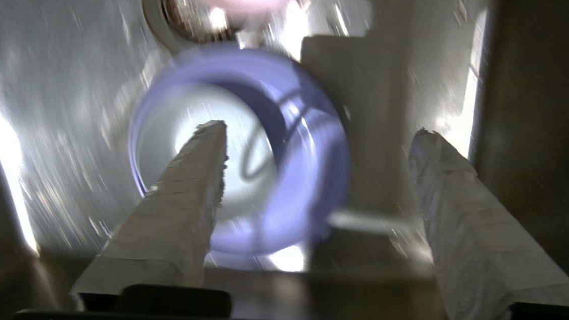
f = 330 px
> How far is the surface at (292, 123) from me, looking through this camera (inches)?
That's 11.5 in.
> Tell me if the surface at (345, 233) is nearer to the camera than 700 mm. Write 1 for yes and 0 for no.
1
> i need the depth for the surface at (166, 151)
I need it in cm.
It's 31.6 cm away.
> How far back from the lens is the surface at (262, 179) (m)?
Close to 0.310 m.
